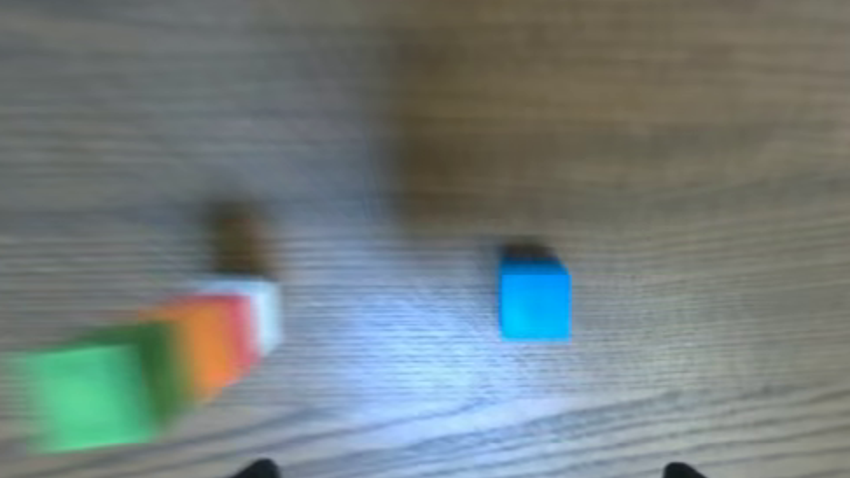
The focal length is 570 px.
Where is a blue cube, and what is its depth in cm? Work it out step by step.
Position in the image: (534, 277)
Endpoints: (501, 299), (571, 299)
Apparent span = 571 − 501 = 70 px
True span ≈ 2.8 cm
Distance = focal length × true span / apparent span = 570 × 2.8 / 70 = 22.8 cm
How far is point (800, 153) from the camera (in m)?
0.243
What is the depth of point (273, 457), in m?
0.274
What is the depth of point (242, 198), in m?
0.248
